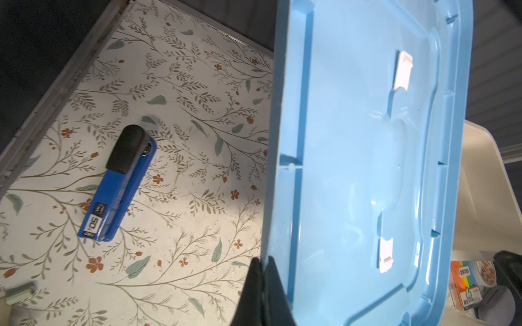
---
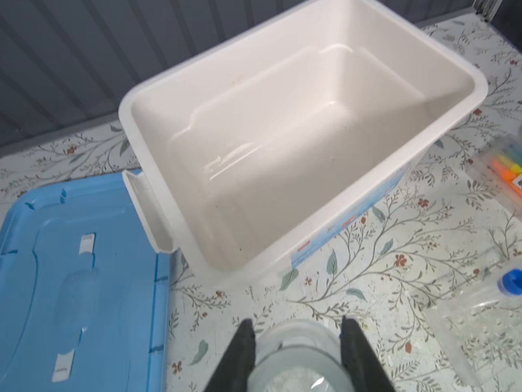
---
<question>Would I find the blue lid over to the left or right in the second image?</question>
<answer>left</answer>
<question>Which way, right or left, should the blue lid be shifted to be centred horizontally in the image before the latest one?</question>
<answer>left</answer>
